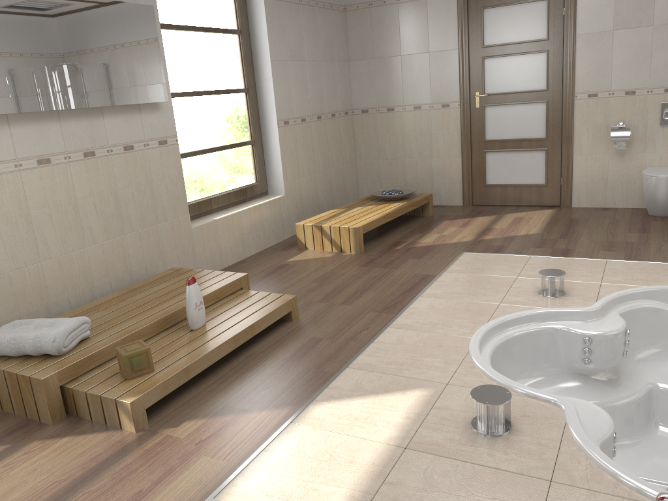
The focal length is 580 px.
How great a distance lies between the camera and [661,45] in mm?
4901

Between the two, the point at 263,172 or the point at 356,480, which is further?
the point at 263,172

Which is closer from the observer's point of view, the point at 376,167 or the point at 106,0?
the point at 106,0

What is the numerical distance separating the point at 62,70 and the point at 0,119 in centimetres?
44

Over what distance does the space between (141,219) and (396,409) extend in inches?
89.4

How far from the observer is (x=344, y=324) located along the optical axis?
3.27 m

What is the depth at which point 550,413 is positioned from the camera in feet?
7.34

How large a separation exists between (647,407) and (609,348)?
0.42 m

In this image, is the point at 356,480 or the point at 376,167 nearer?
the point at 356,480

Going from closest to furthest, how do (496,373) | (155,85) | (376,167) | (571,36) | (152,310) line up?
(496,373) < (152,310) < (155,85) < (571,36) < (376,167)

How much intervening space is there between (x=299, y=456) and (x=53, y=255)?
1.99 metres

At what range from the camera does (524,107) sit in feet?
18.3

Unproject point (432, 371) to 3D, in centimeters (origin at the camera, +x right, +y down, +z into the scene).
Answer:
(45, 55, 264)

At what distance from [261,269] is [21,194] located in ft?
5.99

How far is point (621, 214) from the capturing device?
5.16 m

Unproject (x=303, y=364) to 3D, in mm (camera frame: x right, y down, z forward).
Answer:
(-148, 558, 2819)

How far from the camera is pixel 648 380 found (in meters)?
3.16

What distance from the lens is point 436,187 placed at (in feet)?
20.3

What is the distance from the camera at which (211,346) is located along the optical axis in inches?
110

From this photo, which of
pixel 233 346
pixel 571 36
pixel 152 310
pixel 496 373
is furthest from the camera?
pixel 571 36

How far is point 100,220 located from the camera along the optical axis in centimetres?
353

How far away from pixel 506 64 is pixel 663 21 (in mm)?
1319

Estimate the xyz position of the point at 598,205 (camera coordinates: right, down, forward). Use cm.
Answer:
(250, -42, 547)
